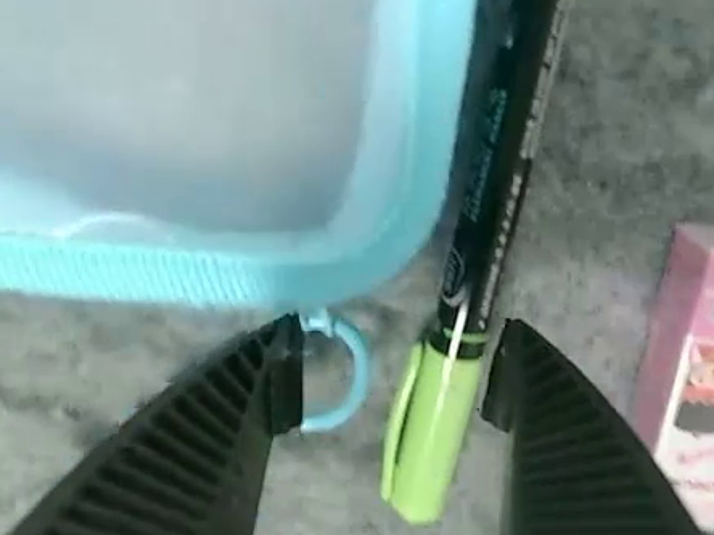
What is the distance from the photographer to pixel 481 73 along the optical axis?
5.29 inches

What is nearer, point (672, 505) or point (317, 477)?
point (672, 505)

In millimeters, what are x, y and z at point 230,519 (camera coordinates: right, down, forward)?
(-16, 32, 96)

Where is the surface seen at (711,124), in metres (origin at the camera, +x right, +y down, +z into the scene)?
(0.067, -0.027, 0.135)

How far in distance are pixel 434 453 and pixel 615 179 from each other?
6.5 centimetres

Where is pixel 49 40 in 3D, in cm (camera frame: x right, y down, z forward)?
(-5.8, -4.3, 13.5)

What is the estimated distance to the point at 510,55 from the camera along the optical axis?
12.5 centimetres

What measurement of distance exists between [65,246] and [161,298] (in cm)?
1.7

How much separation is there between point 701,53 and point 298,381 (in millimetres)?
94

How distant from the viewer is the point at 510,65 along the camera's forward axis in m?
0.125

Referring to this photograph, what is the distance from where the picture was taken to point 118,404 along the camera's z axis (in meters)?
0.161

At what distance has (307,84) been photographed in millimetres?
135

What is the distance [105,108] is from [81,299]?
41 mm

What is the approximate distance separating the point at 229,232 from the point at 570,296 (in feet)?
0.231

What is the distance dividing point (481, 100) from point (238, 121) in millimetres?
47

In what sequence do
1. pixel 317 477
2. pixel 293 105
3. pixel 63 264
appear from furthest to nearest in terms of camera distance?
pixel 317 477, pixel 293 105, pixel 63 264

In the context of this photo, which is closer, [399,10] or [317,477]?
[399,10]

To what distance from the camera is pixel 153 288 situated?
4.67 inches

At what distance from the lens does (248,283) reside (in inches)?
4.73

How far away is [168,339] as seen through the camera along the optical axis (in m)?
0.155

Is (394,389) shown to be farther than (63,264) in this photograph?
Yes

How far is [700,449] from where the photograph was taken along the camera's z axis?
0.468 feet

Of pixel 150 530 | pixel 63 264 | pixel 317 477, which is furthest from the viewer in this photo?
pixel 317 477
